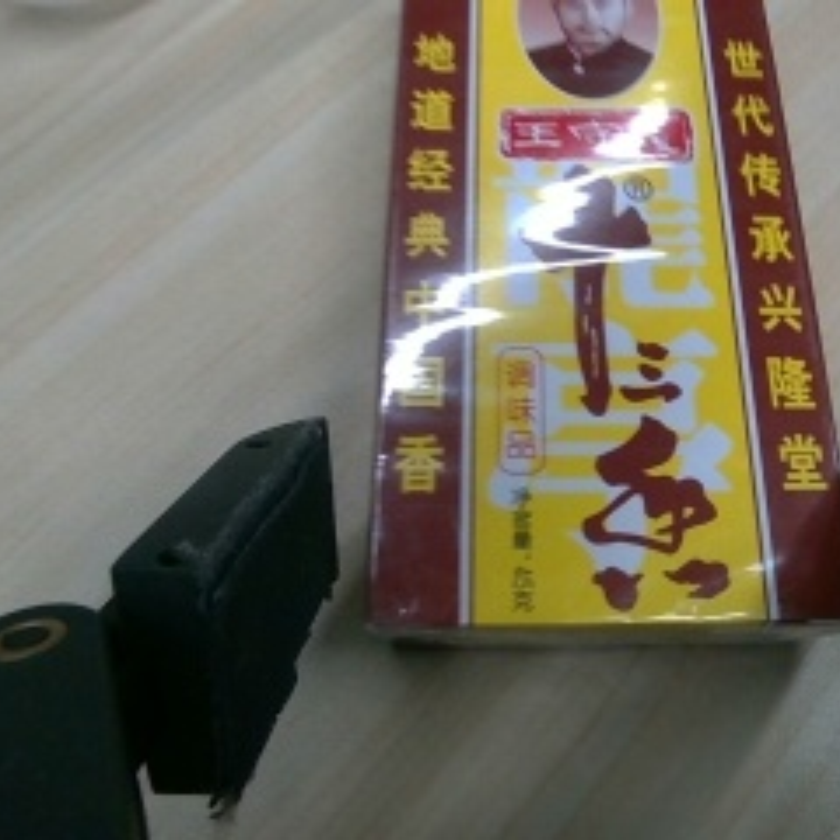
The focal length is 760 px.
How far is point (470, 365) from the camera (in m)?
0.10
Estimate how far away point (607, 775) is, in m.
0.11
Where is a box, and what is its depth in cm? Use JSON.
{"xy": [610, 498], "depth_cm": 10.0}
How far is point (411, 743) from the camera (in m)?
0.11
